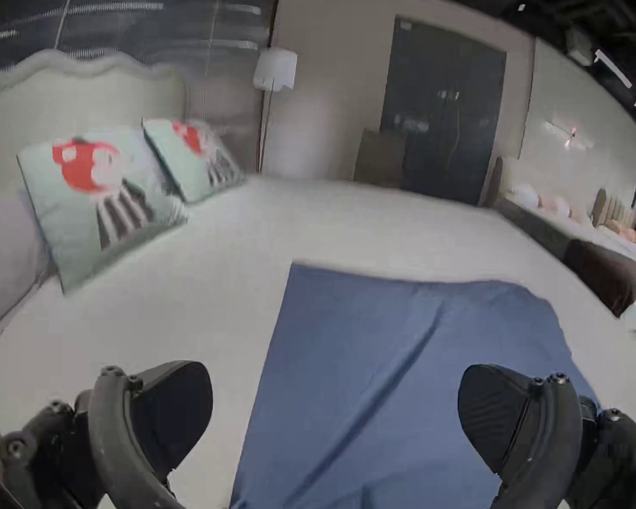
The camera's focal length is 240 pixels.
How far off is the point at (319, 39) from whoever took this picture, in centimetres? Somewhere near 202.8 centimetres.
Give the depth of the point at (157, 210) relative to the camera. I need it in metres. About 0.558 metres.
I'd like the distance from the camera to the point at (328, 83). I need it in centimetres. It's roughly 226.0 centimetres from the lens.
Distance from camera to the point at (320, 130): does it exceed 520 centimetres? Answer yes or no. no
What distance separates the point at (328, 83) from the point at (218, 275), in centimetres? Just about 265.3 centimetres.
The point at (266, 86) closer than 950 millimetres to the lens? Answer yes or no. no
